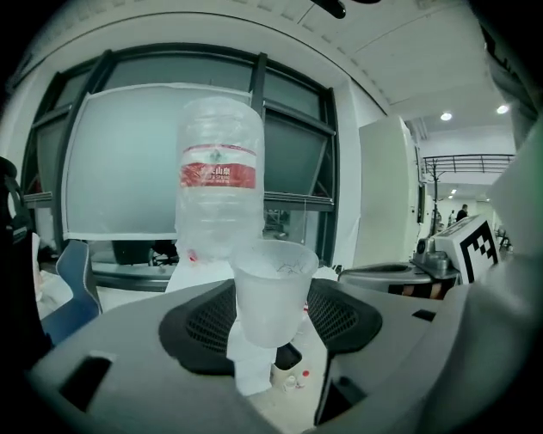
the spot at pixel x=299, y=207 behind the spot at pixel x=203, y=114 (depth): 88.1 centimetres.
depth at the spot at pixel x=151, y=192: 69.6 centimetres.
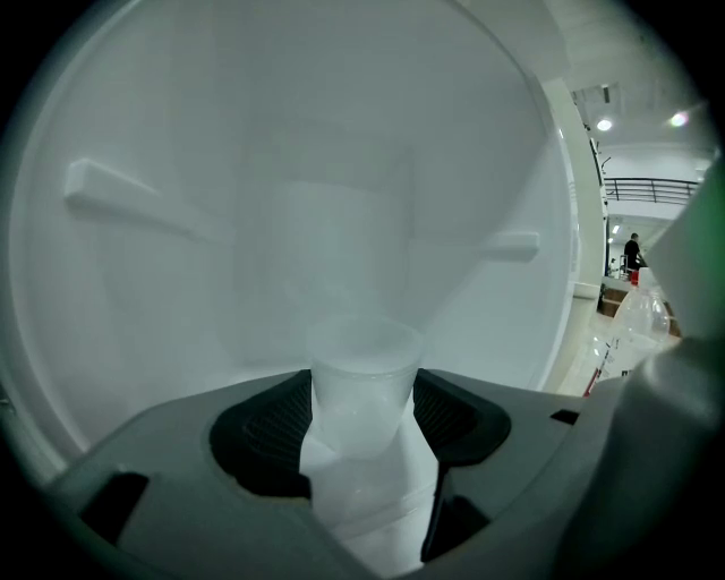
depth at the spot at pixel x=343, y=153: 16.1 centimetres.
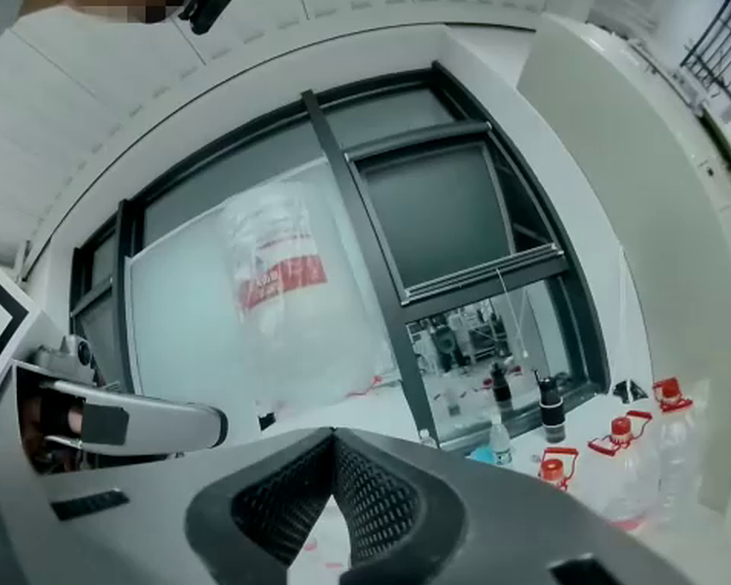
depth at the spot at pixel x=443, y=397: 101.3 centimetres.
